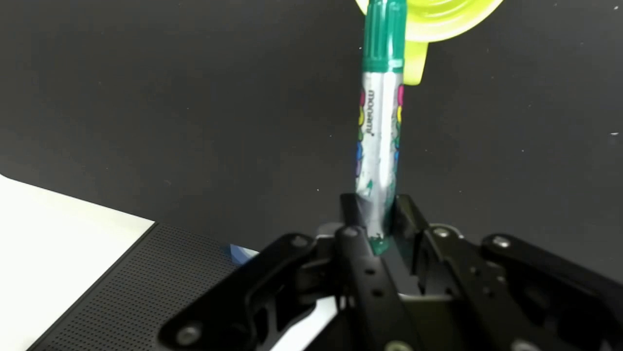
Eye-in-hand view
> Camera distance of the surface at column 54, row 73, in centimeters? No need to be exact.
42 centimeters from the camera.
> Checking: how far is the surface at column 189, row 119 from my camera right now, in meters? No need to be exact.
It's 0.40 meters away.
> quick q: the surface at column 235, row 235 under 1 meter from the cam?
yes
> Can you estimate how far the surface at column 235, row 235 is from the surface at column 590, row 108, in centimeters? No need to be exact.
Around 40 centimeters.
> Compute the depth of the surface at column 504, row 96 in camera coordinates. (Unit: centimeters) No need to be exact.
About 29 centimeters from the camera.
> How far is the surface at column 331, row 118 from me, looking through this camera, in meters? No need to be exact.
Close to 0.35 meters.
